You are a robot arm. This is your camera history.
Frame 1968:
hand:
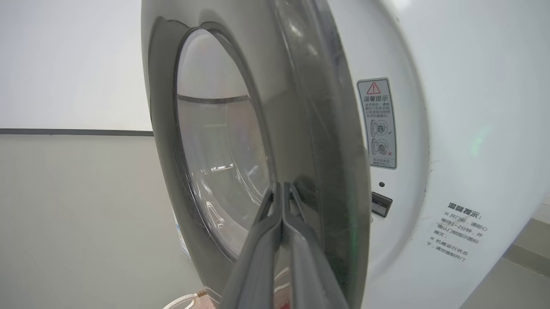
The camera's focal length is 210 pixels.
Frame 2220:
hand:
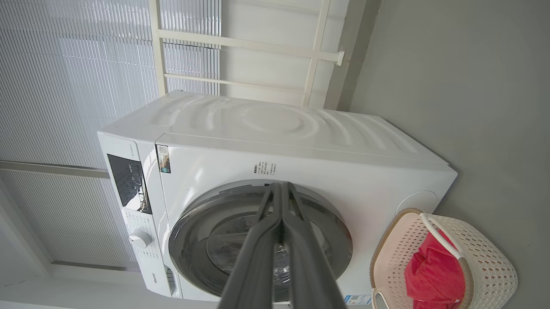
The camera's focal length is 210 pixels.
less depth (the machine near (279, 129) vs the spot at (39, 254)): the machine near (279, 129)
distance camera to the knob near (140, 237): 54.4 centimetres
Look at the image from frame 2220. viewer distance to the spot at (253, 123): 55.7 centimetres
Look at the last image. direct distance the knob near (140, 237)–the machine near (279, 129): 46.4 centimetres
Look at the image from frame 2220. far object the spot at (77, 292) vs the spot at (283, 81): the spot at (77, 292)
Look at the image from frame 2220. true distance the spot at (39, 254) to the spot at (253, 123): 254.6 centimetres
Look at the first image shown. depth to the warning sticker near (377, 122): 18.7 centimetres
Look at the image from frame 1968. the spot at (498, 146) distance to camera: 12.5 centimetres
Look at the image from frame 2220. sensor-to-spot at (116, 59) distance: 113.7 centimetres
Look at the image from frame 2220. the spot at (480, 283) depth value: 29.2 centimetres
